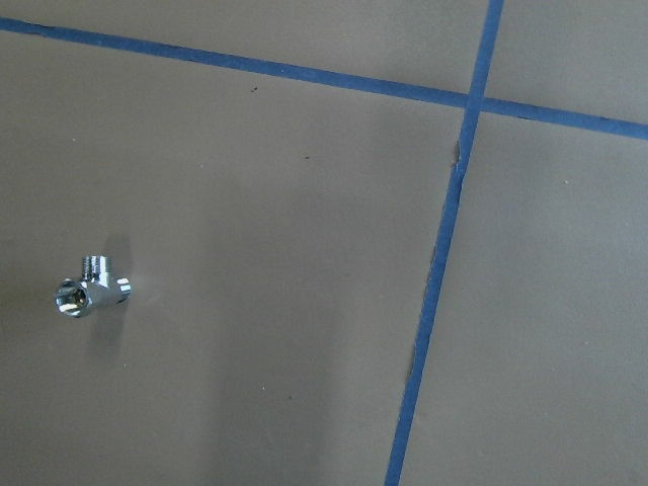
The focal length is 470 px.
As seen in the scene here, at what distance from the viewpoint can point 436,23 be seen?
336 mm

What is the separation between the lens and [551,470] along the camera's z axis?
330mm

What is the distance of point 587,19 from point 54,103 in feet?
1.319

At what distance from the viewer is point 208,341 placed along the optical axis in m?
0.356

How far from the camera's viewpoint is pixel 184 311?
35.8 cm

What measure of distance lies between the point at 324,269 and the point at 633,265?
21.5cm

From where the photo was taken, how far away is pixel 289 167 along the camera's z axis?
34.9 centimetres

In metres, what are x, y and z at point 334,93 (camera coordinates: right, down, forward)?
(0.007, -0.109, 0.344)

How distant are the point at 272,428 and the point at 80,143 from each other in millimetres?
266

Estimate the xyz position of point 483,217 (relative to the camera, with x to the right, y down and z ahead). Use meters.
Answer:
(0.113, -0.017, 0.334)

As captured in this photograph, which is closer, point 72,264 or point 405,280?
point 405,280

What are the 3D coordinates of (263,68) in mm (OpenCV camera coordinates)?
(-46, -130, 350)

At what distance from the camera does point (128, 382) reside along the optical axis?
1.193 feet

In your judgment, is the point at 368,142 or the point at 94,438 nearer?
the point at 368,142

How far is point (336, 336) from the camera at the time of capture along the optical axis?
1.134 ft

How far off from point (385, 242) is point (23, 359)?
30.2cm

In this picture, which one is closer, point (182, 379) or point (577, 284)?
point (577, 284)

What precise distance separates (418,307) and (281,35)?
0.736ft

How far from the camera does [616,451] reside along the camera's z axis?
32.5 cm

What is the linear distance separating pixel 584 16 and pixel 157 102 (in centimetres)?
31.6

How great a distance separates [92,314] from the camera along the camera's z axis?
0.367 m
